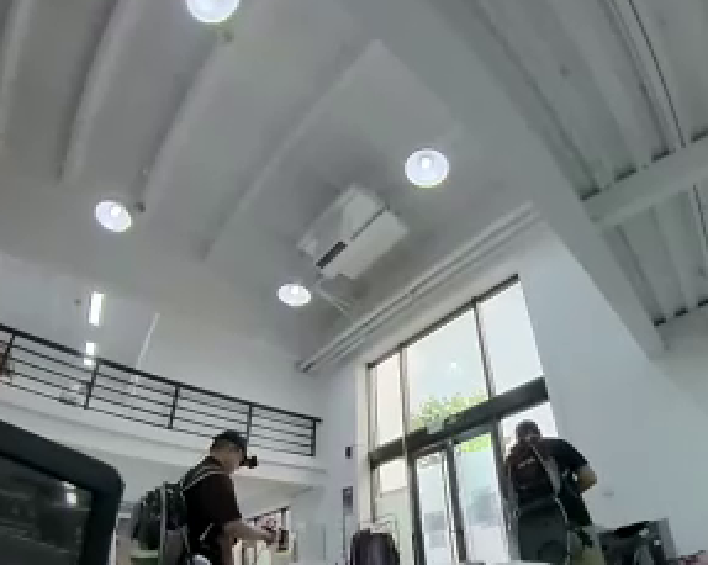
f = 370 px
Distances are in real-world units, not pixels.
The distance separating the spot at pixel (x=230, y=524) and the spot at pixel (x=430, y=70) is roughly 214 centimeters.
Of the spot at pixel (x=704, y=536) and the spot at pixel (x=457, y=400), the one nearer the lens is the spot at pixel (x=704, y=536).
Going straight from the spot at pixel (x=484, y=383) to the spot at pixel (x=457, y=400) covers 50 centimeters.
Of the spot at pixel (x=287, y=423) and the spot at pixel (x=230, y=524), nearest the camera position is the spot at pixel (x=230, y=524).
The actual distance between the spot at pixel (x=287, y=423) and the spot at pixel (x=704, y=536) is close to 624 centimeters.
